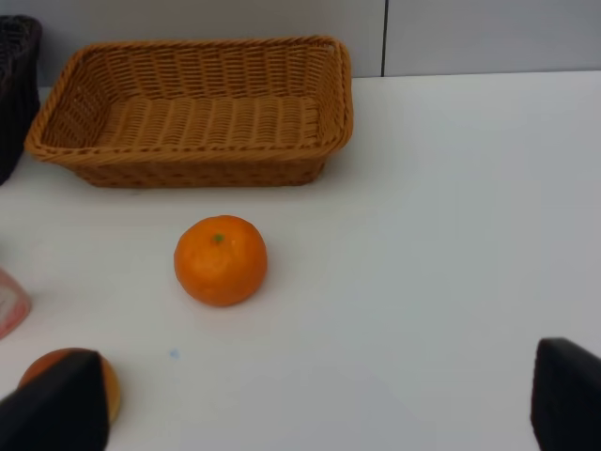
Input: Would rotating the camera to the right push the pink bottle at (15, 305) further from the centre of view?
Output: Yes
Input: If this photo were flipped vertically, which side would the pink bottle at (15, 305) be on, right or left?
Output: Left
